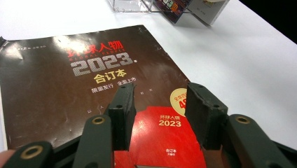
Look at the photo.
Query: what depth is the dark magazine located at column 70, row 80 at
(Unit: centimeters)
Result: 17.4 cm from the camera.
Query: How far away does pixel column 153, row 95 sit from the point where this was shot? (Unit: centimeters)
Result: It's roughly 19.2 cm from the lens.
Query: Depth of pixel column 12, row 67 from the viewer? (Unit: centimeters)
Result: Around 16.6 cm.
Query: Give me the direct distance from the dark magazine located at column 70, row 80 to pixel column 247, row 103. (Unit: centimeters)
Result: Roughly 24.9 cm in a straight line.
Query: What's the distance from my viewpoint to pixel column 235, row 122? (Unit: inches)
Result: Looks like 2.5 in.
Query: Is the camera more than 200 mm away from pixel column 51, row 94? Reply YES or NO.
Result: NO
